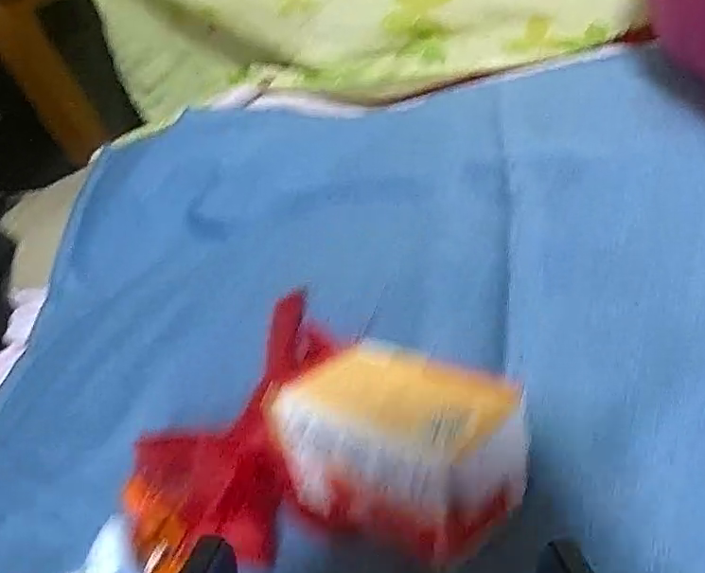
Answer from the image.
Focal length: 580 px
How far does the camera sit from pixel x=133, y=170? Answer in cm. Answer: 62.4
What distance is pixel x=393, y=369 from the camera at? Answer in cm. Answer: 20.3
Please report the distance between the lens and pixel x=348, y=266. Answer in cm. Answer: 37.8
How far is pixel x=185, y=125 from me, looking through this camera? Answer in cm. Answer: 62.1
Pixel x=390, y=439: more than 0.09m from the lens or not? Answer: Yes
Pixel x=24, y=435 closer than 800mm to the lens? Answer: Yes
